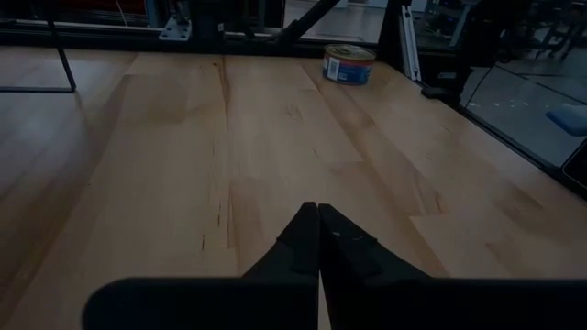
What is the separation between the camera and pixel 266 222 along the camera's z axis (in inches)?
8.52

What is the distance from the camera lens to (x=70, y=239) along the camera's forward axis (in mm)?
186

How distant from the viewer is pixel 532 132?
2325mm

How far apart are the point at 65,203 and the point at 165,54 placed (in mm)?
366

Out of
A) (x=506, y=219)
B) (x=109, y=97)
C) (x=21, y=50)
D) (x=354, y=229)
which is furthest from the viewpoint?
(x=21, y=50)

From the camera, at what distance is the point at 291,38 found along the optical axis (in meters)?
0.548

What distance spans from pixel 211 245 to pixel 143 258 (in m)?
0.041

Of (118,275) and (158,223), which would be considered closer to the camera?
(118,275)

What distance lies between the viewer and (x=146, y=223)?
20.3cm

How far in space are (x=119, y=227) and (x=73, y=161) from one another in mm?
97

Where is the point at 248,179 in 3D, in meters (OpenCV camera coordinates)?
(-0.041, 0.010, 0.254)

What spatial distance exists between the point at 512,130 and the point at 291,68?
2.496 meters

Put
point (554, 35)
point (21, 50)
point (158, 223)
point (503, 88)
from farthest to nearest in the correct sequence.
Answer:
point (554, 35) > point (503, 88) > point (21, 50) > point (158, 223)

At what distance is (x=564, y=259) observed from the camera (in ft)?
0.710

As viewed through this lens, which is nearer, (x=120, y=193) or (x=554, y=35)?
(x=120, y=193)

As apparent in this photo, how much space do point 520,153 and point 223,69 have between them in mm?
421

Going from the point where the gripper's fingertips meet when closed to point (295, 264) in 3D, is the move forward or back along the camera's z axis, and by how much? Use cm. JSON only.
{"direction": "back", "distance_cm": 4.7}

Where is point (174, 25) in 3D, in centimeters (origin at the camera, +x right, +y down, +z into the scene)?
(-22.4, -26.5, 54.7)

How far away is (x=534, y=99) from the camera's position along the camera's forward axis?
9.817 feet

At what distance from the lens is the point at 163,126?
30.9 centimetres

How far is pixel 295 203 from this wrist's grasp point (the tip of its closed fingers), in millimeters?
127

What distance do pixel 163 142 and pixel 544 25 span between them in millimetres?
5404

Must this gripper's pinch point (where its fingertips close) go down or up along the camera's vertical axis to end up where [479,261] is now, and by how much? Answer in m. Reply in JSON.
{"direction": "down", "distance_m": 0.047}

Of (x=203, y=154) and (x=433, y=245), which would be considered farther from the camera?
(x=203, y=154)

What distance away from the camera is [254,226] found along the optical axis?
0.692 ft

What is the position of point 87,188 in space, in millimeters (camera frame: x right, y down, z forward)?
(-159, 16, 224)

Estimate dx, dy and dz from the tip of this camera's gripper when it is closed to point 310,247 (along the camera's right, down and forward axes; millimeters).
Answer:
(-7, 0, -39)
